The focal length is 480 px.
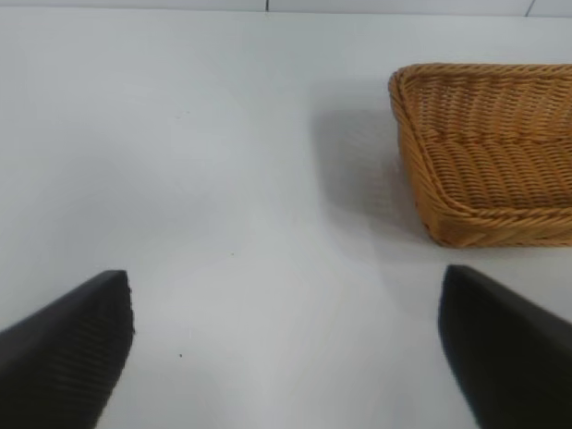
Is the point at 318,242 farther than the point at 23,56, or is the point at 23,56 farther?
the point at 23,56

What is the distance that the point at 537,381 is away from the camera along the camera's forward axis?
0.083 m

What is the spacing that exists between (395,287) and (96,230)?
0.258 m

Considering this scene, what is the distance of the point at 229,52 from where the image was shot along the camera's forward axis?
1.979 ft

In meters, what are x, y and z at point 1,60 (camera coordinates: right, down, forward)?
(-0.334, -0.181, 0.564)

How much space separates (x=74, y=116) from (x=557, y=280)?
493mm

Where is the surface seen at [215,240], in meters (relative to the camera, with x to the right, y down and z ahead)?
(-0.061, 0.023, 0.415)

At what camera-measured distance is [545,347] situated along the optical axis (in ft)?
0.264

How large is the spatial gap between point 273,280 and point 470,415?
0.172 m

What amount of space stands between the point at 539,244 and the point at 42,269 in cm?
41.3

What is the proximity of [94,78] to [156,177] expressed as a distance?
18.1 centimetres

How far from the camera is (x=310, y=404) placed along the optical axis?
0.330m

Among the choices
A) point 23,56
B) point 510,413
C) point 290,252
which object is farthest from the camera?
point 23,56

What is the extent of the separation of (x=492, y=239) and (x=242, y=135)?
0.877 feet

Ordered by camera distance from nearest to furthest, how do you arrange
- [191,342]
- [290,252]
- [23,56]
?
[191,342], [290,252], [23,56]

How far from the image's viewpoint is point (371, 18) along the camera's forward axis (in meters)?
0.672

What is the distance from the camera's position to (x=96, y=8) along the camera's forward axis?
646 millimetres

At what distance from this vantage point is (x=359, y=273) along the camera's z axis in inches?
15.84

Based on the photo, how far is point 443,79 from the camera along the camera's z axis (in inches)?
18.49

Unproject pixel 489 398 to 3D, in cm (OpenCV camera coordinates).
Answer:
(4.2, 3.9, 10.1)

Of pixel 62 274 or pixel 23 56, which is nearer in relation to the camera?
pixel 62 274

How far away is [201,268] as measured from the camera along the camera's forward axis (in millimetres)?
396

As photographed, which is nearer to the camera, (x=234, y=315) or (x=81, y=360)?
(x=81, y=360)
